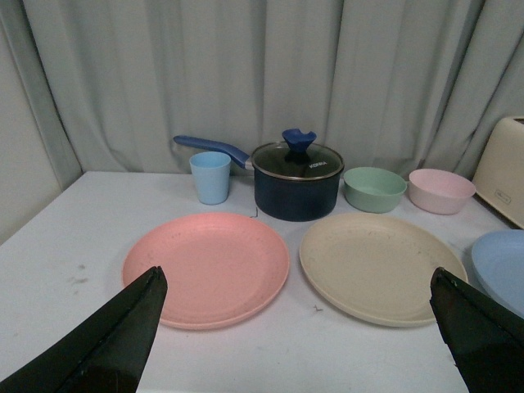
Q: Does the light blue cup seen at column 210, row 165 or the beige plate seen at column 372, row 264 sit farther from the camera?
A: light blue cup
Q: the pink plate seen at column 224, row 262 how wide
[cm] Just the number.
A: 21.8
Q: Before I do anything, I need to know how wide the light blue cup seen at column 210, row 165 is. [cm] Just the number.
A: 6.4
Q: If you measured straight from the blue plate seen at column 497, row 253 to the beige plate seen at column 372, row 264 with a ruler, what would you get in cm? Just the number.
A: 20.6
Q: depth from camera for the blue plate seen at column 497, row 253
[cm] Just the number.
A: 50.2
